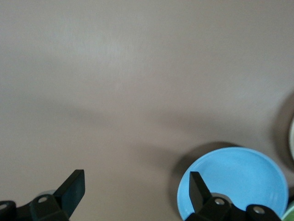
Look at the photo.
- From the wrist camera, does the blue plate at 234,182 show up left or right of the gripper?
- right
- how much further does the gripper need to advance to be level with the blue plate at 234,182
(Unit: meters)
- 0.171 m
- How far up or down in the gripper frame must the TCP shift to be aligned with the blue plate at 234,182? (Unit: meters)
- down by 0.088 m
